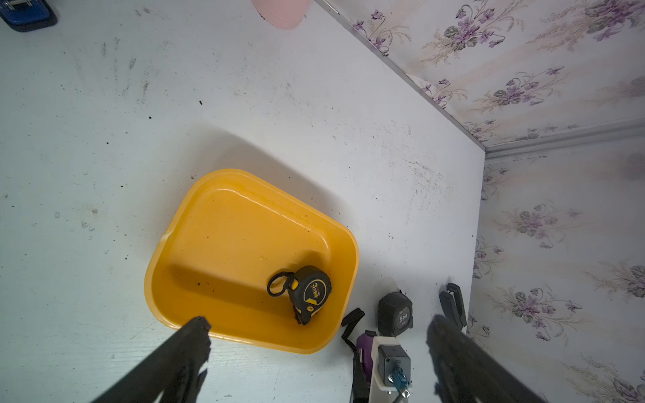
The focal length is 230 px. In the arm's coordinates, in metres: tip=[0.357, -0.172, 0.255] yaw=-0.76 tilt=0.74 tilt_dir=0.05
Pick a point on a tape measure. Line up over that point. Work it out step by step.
Tape measure: pixel (310, 292)
Where the gripper would land: (221, 247)
Gap right in the image ≈ 0.116 m
Gap up in the image ≈ -0.067 m
Image right, in the arm's axes = (cos(yaw), sin(yaw)) = (cos(-0.76), sin(-0.76)) = (0.725, -0.689)
Image up, in the arm's axes = (-sin(yaw), cos(yaw)) = (0.689, 0.725)
Move = gap right · image right + gap up · image up = 0.116 · (0.725, -0.689) + (-0.067) · (0.689, 0.725) = (0.038, -0.128) m
New position = tip + move = (0.357, -0.172) + (0.038, -0.128) = (0.395, -0.300) m
Length of the move = √(0.038² + (-0.128)²) = 0.134 m
Already lined up (within 0.02 m)? 0.134 ≥ 0.02, so no
